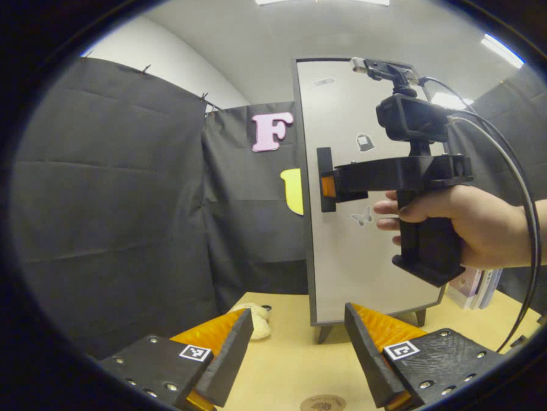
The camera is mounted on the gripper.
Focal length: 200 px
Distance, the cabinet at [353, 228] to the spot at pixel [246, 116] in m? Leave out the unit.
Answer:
1.180
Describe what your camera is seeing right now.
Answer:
A hand holds a black gripper device up to a pale cabinet with a dark frame on a light wooden surface, with dark curtains behind and two gripper jaws in the foreground.
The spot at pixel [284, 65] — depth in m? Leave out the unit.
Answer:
1.831
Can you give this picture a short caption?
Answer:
Handheld gripper beside a pale cabinet
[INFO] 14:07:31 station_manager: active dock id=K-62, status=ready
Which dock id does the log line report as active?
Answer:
The active dock id is K-62.
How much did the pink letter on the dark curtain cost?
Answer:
I can't tell from the photo.
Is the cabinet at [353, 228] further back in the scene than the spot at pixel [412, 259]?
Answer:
Yes
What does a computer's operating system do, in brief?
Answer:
Manages hardware and runs programs
